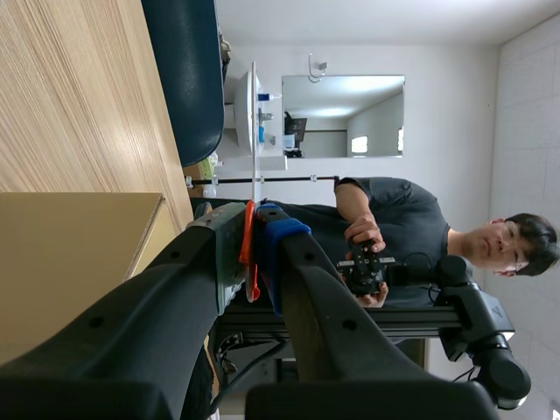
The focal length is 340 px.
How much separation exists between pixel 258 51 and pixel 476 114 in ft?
5.616

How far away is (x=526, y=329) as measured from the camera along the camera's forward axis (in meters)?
2.275

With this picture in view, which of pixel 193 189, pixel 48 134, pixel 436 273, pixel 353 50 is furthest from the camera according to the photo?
pixel 353 50

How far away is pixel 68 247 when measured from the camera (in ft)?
0.573

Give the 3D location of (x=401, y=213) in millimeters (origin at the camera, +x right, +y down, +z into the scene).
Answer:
(361, 16, 1066)

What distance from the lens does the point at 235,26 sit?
89.43 inches

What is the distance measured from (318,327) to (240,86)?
232.6 cm

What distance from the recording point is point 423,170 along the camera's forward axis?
104.01 inches

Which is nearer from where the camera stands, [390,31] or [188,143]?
[188,143]

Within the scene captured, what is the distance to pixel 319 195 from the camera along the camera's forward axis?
266.4 centimetres

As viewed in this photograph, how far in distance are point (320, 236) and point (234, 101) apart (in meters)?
1.606

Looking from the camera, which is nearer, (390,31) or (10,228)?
(10,228)

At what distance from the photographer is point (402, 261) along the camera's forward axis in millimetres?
1055

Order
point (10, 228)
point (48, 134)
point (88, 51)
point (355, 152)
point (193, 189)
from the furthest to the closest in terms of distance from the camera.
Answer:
point (355, 152) > point (193, 189) > point (88, 51) > point (48, 134) > point (10, 228)

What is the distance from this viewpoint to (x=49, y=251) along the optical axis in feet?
0.566

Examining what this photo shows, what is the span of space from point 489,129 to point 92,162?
9.534 feet

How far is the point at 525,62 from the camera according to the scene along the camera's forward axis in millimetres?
2254

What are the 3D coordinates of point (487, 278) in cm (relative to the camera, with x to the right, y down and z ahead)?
(159.6, 55.8, 267.0)

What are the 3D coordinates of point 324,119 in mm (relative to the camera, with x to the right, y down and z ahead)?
(319, -725, 2805)

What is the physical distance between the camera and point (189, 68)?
0.536 meters

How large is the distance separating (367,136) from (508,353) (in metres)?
2.201

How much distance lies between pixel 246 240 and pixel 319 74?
265.9 centimetres
